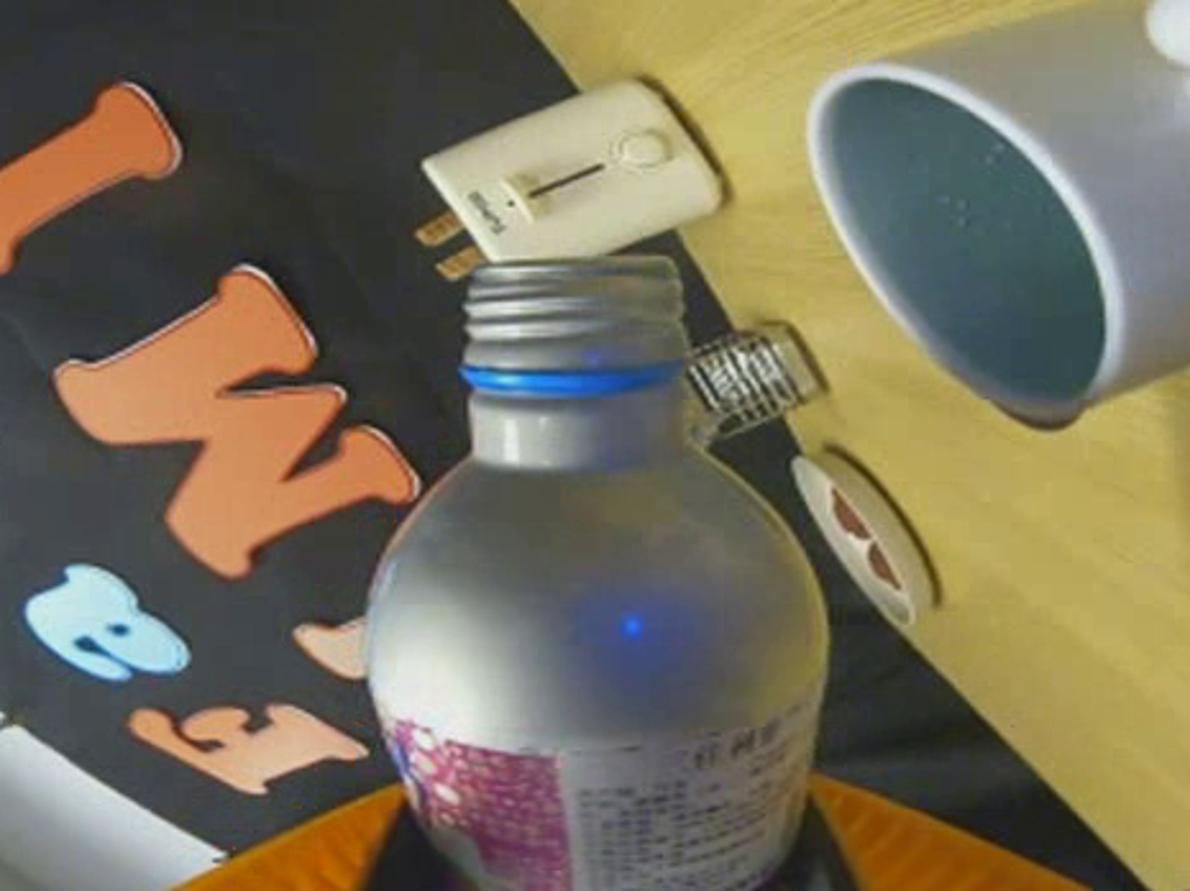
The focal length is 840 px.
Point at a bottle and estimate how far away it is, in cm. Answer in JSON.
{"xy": [600, 636], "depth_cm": 9.6}
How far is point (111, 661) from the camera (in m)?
1.070
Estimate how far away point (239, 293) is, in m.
0.835
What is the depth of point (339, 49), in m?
0.713
